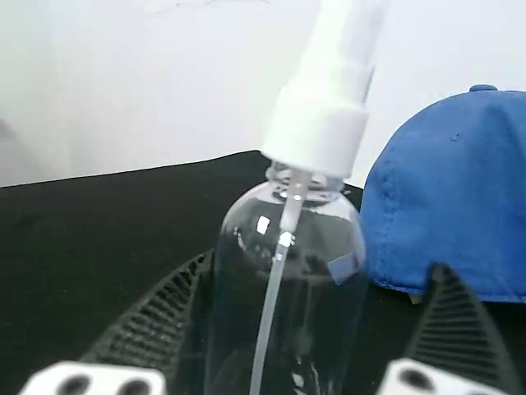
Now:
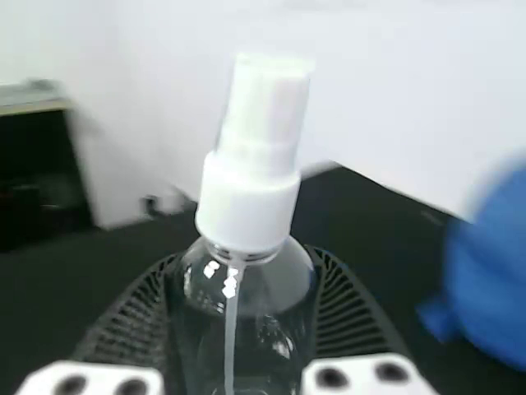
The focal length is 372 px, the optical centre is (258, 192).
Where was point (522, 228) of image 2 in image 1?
[425, 149]
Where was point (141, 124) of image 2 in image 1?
[37, 117]
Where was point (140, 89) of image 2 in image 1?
[37, 76]
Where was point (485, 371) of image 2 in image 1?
[393, 308]
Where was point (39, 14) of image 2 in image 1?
out of view
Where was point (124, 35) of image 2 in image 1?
[20, 16]
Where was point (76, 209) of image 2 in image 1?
out of view
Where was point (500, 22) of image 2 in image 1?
out of view
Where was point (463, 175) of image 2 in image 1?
[368, 143]
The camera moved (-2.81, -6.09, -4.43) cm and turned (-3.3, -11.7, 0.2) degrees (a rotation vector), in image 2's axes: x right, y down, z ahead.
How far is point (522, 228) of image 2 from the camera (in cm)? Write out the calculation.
Match in image 1: (425, 149)
Lens distortion: small
Without the rotation = (425, 149) rotated by (3.3, 11.7, -0.2) degrees = (529, 119)
Parallax in y = 119 − 228 = -109 px
Pixels from centre = 119 − 192 = -73 px
Depth = (focal length × move down − pixels from centre × move ahead) / parallax = (372 × (-6.09) − (-73) × (-4.43)) / (-109) = (-2265.48 − 323.39) / (-109) = -2588.87 / (-109) = 23.8 cm
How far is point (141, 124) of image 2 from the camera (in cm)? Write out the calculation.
Match in image 1: (37, 117)
Lens distortion: small
Without the rotation = (37, 117) rotated by (3.3, 11.7, -0.2) degrees = (128, 103)
Parallax in y = 103 − 124 = -21 px
Pixels from centre = 103 − 192 = -89 px
Depth = (focal length × move down − pixels from centre × move ahead) / parallax = (372 × (-6.09) − (-89) × (-4.43)) / (-21) = (-2265.48 − 394.27) / (-21) = -2659.75 / (-21) = 126.7 cm
